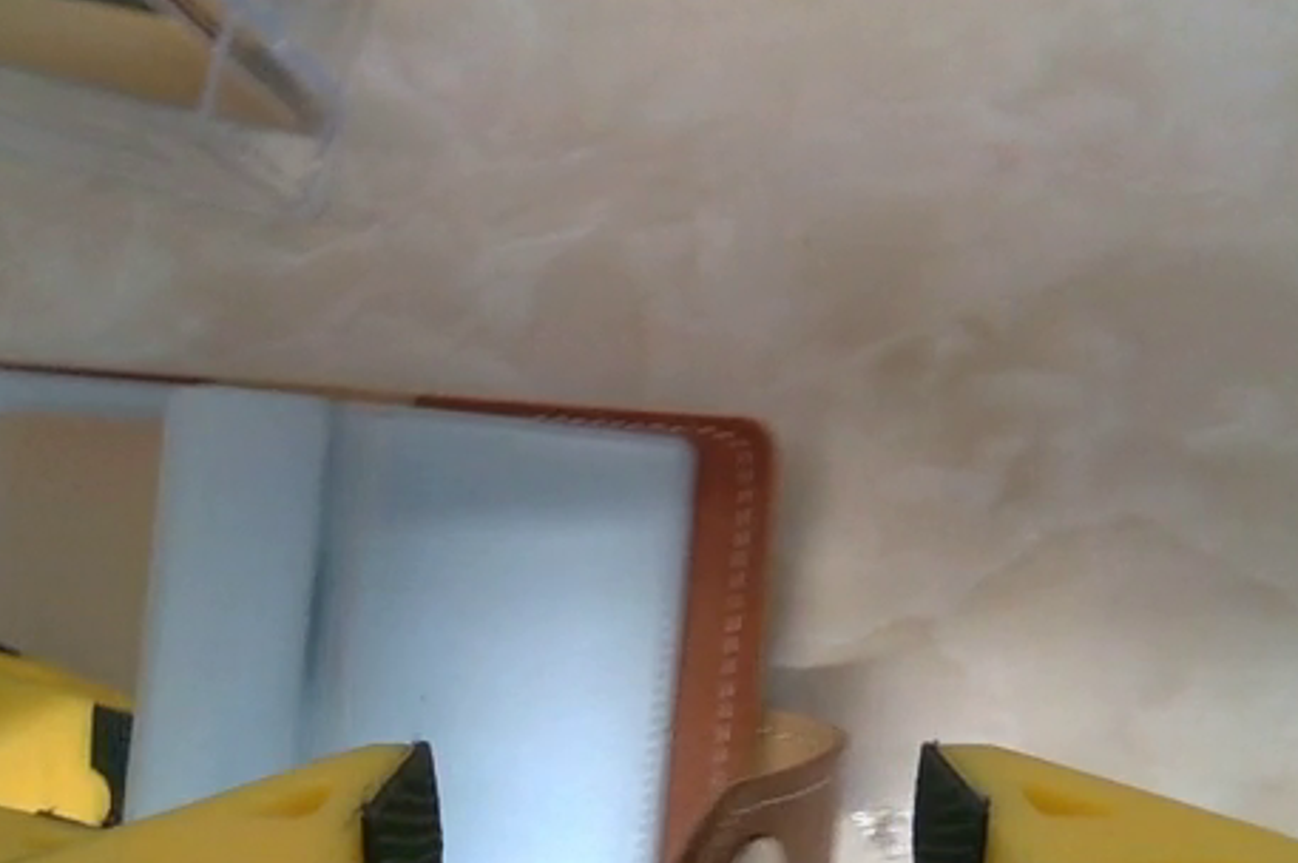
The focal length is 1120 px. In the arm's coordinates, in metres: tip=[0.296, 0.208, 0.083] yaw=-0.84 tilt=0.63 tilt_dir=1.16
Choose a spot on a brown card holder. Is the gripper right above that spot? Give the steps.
Brown card holder: pixel (756, 770)
Going straight down, the gripper lands at: (820, 672)
Error right in the picture ≈ -0.006 m
Error up in the picture ≈ -0.012 m
Picture right, in the arm's axes = (cos(yaw), sin(yaw)) = (cos(-0.84), sin(-0.84)) = (0.667, -0.745)
Picture up, in the arm's axes = (-sin(yaw), cos(yaw)) = (0.745, 0.667)
Move = error right * picture right + error up * picture up = -0.006 * (0.667, -0.745) + (-0.012) * (0.745, 0.667) = (-0.013, -0.004) m
Target = tip + move = (0.296, 0.208) + (-0.013, -0.004) = (0.283, 0.204) m
Distance to move = sqrt((-0.013)^2 + (-0.004)^2) = 0.014 m
Lined up (within 0.02 m)? 0.014 < 0.02, so yes
